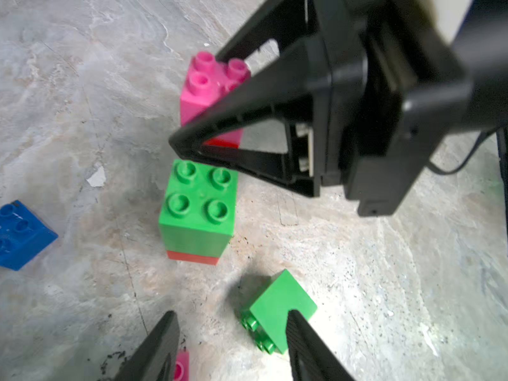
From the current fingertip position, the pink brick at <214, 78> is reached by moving 9 mm to the left, 88 mm up and 54 mm forward.
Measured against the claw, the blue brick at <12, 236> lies left.
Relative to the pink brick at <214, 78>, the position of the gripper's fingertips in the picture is lower.
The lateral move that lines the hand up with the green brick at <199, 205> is 15 mm to the left.
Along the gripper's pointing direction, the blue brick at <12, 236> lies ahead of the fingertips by 54 mm.
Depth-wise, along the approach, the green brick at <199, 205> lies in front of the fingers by 20 mm.
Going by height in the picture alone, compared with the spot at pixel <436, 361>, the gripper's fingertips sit higher.
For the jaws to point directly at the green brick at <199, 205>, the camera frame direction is up.
